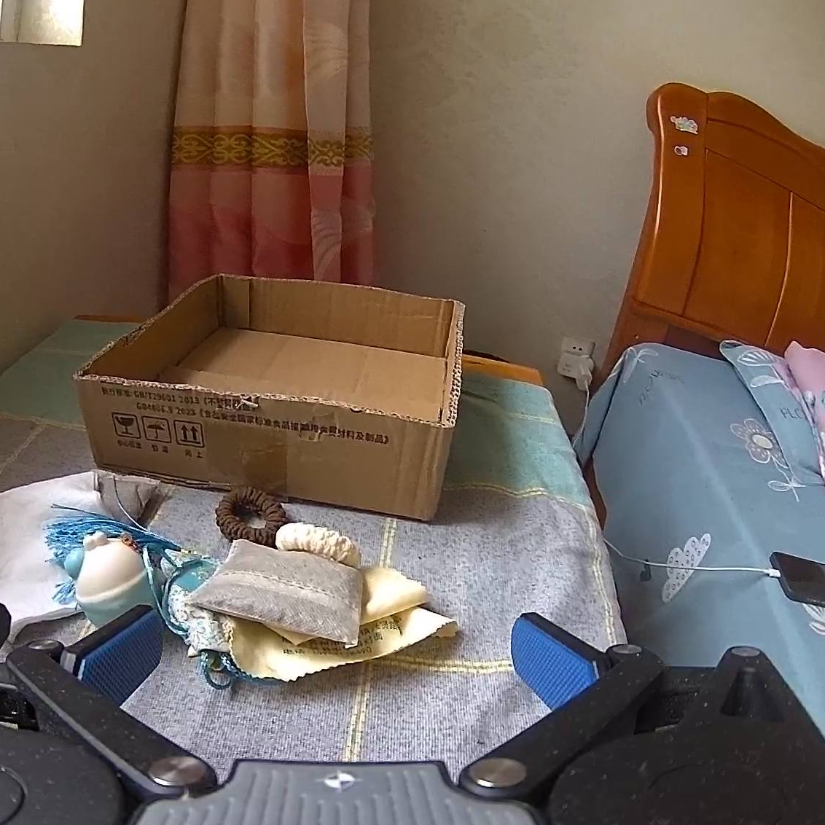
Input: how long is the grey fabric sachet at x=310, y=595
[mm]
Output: 77 mm.
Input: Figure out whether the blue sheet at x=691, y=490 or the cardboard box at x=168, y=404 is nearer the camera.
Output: The cardboard box.
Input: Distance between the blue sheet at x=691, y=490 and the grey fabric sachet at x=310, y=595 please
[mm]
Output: 707 mm.
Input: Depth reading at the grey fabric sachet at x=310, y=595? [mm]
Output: 266 mm.
